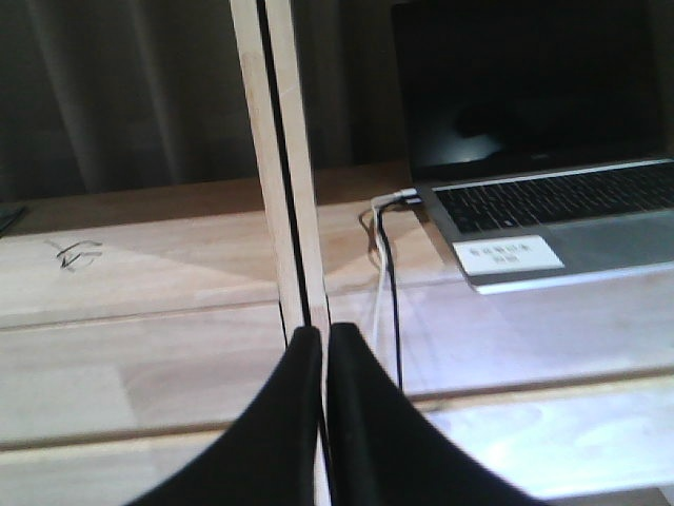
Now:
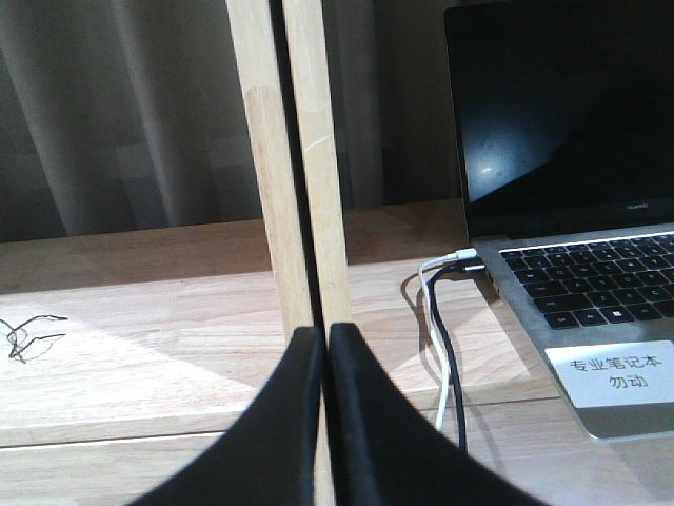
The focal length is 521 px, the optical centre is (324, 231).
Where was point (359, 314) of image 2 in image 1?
[326, 234]
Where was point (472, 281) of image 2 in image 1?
[411, 211]
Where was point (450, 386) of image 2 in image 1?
[386, 272]
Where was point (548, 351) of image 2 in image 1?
[455, 245]
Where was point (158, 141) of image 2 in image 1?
[164, 116]
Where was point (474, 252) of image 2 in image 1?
[414, 191]
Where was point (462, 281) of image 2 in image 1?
[404, 212]
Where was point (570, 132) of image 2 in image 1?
[489, 100]
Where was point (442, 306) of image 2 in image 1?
[387, 227]
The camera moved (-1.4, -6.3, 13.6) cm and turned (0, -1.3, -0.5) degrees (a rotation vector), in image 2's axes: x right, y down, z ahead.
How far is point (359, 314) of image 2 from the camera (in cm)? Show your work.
Match in image 1: (326, 234)
Lens distortion: small
Corrected for the turn = (326, 234) rotated by (0, 1.3, 0.5) degrees = (338, 234)
Parallax in y = 234 - 314 = -80 px
Pixels from centre = 234 - 231 = 3 px
Depth = (focal length · move down - pixels from centre · move ahead) / parallax = (521 · (-6.3) - 3 · 13.6) / (-80) = (-3282.3 - 40.8) / (-80) = -3323.1 / (-80) = 41.5 cm
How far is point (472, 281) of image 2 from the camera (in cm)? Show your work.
Match in image 1: (411, 211)
Lens distortion: small
Corrected for the turn = (411, 211) rotated by (0, 1.3, 0.5) degrees = (423, 212)
Parallax in y = 212 - 281 = -69 px
Pixels from centre = 212 - 231 = -19 px
Depth = (focal length · move down - pixels from centre · move ahead) / parallax = (521 · (-6.3) - (-19) · 13.6) / (-69) = (-3282.3 - (-258.4)) / (-69) = -3023.9 / (-69) = 43.8 cm
